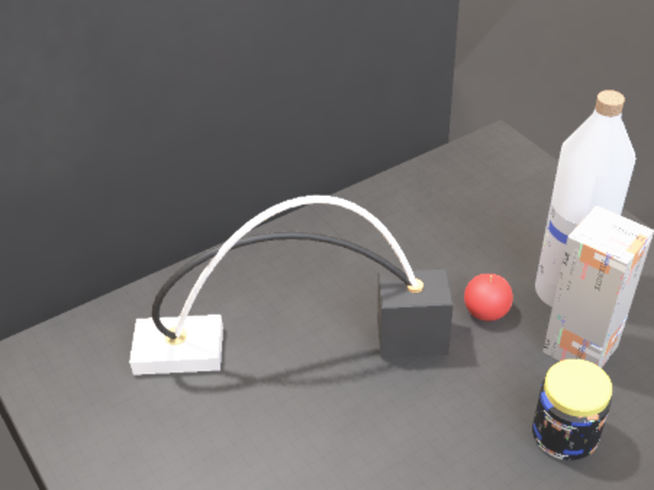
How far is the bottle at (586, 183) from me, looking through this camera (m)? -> Around 1.029m
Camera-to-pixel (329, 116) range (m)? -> Around 1.482m
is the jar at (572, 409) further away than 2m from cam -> No
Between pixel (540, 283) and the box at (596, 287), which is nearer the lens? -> The box at (596, 287)
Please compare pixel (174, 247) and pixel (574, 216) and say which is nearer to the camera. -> Pixel (574, 216)
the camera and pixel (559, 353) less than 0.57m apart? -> No
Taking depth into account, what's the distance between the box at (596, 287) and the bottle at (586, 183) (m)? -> Around 0.126m
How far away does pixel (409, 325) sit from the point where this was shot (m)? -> Around 1.083m
